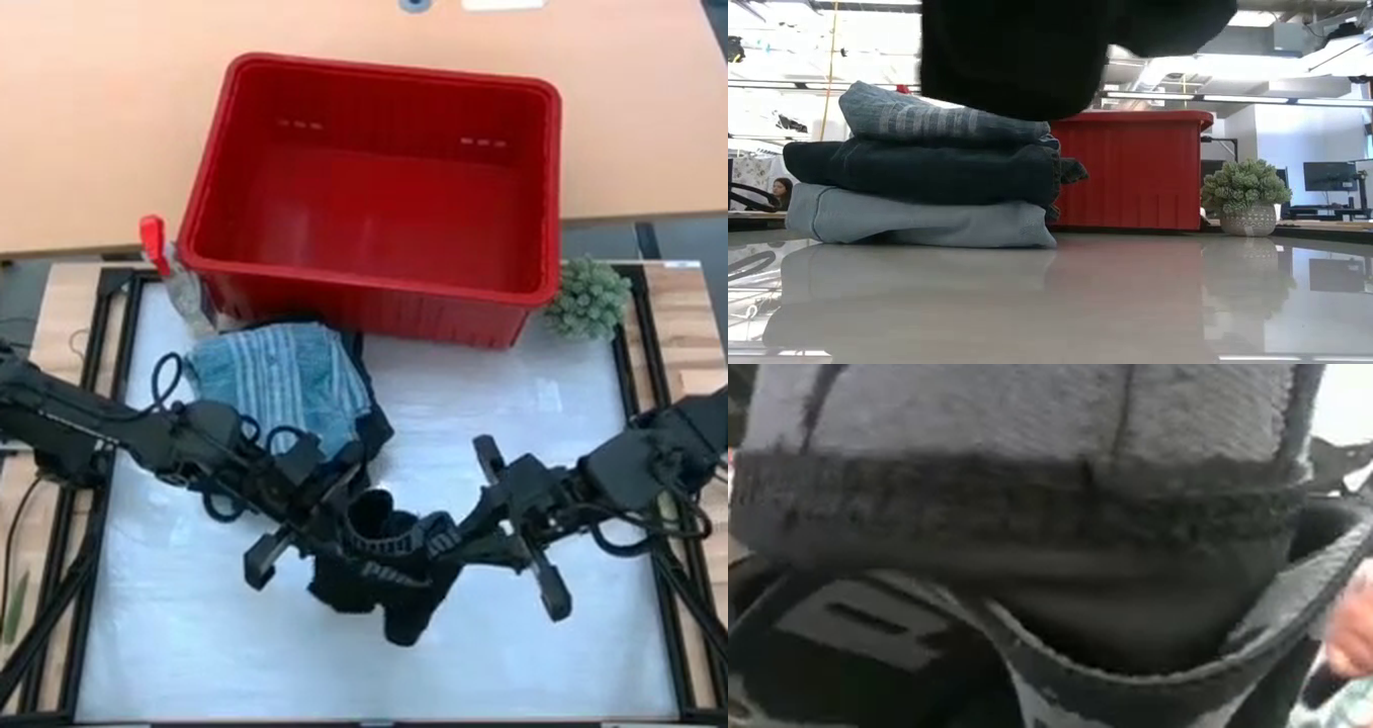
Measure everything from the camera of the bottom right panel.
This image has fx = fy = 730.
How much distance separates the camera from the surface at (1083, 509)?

About 6 cm.

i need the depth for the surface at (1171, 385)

About 6 cm.

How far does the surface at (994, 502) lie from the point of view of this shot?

About 6 cm.

